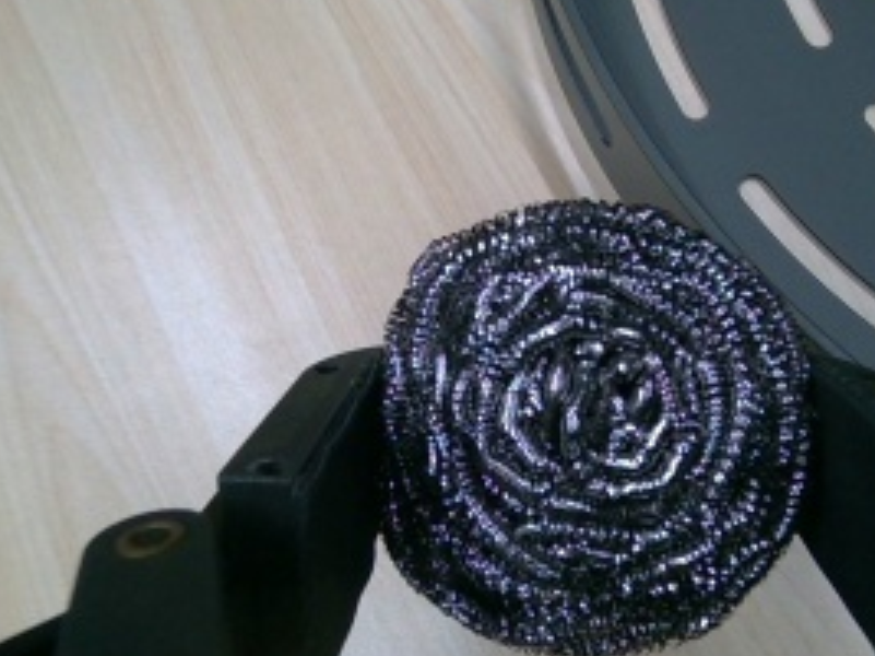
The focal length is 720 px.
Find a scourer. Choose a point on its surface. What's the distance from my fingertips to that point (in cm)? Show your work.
Where the fingertips would meet: at (573, 385), depth ≈ 11.2 cm
Scourer: at (598, 405), depth ≈ 7.5 cm
Forward = object depth - fingertip depth = 7.5 - 11.2 = -3.7 cm
Right of the fingertips ≈ 0.0 cm
Down from the fingertips ≈ 0.0 cm
Straight-line distance = √(forward² + right² + down²) = √((-3.7)² + 0.0² + 0.0²) = 3.7 cm
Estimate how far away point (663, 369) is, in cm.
7.7
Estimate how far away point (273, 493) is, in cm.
6.4
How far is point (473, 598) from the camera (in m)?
0.075
